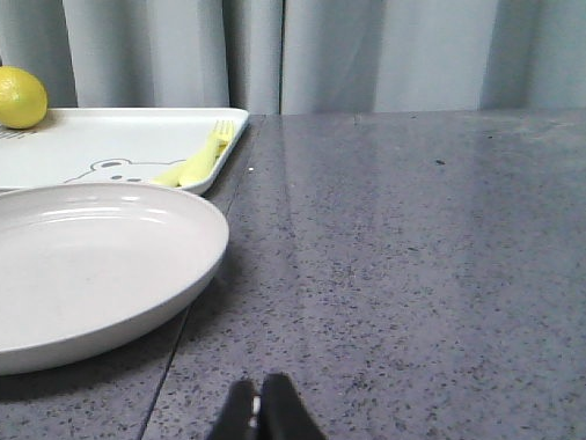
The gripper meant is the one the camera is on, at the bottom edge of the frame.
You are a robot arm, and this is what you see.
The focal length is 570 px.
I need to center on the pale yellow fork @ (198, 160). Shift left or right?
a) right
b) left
b) left
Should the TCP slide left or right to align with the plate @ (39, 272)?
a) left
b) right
a) left
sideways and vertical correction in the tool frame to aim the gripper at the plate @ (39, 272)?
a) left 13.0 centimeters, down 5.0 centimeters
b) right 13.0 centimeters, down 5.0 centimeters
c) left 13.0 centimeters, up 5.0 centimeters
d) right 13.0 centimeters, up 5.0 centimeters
a) left 13.0 centimeters, down 5.0 centimeters
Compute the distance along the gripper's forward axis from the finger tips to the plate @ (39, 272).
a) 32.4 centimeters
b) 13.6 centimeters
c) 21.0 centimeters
c) 21.0 centimeters
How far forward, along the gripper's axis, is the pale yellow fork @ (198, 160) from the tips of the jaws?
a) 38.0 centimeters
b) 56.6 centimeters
a) 38.0 centimeters
